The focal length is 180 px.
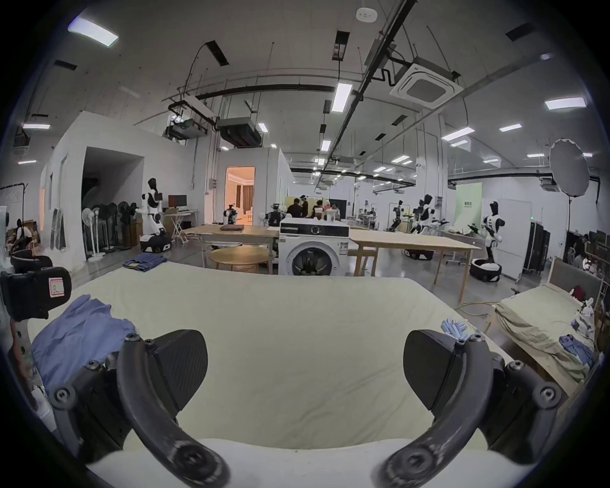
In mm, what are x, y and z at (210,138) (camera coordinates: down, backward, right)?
(-3599, -4949, -3231)

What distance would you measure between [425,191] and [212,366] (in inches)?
277.50

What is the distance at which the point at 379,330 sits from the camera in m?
0.565

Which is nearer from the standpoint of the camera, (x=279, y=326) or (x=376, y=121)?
(x=279, y=326)

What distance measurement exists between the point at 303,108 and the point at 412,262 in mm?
6817

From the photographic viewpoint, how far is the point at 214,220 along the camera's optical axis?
612.3 cm

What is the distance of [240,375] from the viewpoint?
35.2 cm

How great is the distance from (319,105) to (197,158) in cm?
494.2

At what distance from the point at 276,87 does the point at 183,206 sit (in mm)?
4387

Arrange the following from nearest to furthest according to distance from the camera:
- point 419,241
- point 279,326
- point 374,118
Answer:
point 279,326 < point 419,241 < point 374,118

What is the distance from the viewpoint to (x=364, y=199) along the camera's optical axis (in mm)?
7334

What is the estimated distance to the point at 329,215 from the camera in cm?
173.0

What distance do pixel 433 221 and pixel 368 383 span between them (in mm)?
4308

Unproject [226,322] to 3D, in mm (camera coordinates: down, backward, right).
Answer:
(277, -560, -277)

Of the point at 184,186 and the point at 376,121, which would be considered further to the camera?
the point at 376,121

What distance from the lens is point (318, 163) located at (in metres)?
7.626

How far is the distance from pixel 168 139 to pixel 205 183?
6.553ft

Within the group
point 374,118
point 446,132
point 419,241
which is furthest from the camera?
point 374,118

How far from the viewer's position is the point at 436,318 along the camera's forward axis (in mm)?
606

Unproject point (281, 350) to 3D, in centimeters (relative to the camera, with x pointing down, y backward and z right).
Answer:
(31.0, -46.3, -6.7)

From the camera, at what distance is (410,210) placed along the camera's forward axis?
607.3cm

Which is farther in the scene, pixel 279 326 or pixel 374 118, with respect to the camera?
pixel 374 118

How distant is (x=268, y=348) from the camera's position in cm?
46.7
